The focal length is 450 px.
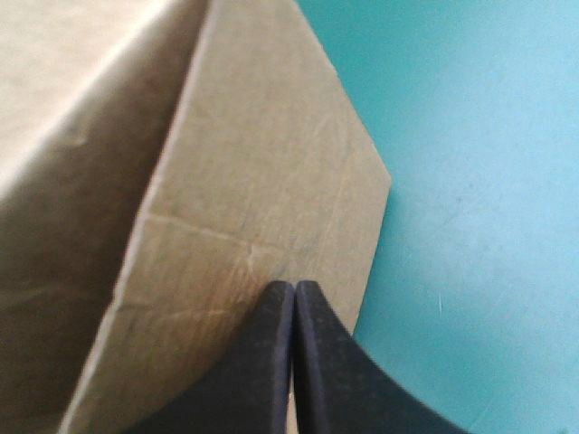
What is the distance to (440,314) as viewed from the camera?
0.238m

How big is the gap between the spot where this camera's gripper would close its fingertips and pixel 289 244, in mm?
19

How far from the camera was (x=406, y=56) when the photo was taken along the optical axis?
0.271 meters

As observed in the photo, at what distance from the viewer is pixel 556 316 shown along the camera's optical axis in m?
0.220

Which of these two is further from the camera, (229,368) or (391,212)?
(391,212)

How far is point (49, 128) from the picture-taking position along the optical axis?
0.065 meters

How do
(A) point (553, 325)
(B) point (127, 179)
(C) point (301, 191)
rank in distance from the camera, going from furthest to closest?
(A) point (553, 325)
(C) point (301, 191)
(B) point (127, 179)

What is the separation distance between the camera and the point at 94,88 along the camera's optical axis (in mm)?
68

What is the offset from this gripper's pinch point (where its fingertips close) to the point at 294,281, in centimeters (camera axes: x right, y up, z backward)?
(0.1, 0.5, -1.8)

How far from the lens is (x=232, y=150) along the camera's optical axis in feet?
0.305

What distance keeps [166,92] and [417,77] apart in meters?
0.220

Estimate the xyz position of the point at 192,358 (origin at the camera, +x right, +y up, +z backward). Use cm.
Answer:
(-2.1, -3.6, -9.8)

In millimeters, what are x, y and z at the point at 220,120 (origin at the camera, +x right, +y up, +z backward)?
(-13, 15, -87)

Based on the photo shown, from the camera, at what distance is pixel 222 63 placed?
3.29 inches

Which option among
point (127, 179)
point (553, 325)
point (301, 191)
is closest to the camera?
point (127, 179)

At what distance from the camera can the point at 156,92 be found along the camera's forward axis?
0.075m

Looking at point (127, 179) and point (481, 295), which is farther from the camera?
point (481, 295)

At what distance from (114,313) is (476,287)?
20.6 cm

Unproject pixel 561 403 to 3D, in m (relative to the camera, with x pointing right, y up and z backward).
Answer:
(0.129, -0.098, -0.212)

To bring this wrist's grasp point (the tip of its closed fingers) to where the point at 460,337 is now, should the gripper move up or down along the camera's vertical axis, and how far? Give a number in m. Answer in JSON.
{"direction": "down", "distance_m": 0.041}

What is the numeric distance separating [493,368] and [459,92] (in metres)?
0.148

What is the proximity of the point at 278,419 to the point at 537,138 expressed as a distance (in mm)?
228

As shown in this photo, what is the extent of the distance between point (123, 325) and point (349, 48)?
0.246m

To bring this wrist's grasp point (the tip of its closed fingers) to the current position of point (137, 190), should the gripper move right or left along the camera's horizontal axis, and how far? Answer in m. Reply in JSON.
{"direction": "left", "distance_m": 0.028}

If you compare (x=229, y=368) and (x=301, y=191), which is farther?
(x=301, y=191)

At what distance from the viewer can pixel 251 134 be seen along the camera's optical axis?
0.323 ft

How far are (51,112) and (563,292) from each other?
23.7cm
